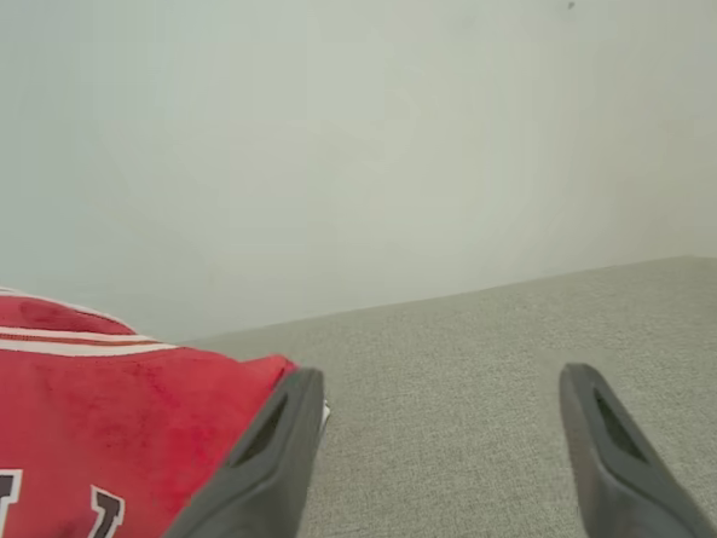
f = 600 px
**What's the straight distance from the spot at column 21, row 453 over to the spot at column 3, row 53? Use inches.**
19.2

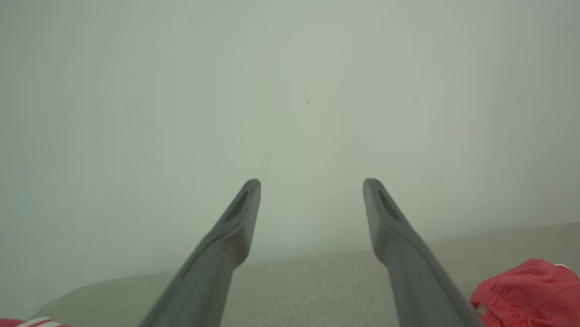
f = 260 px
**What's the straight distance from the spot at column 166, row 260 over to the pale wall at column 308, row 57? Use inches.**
19.9

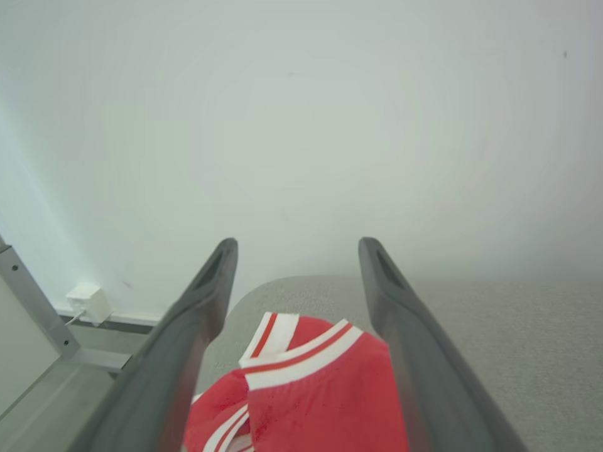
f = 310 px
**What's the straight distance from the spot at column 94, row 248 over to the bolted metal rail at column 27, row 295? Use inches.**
6.2

